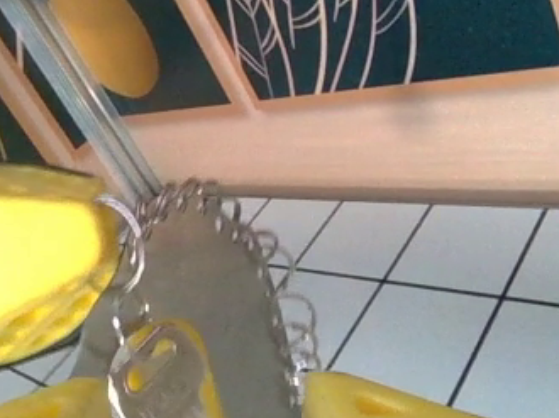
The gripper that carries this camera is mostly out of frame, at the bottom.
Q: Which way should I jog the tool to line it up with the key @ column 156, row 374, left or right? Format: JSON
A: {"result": "left"}
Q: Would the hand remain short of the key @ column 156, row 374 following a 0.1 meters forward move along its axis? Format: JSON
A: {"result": false}
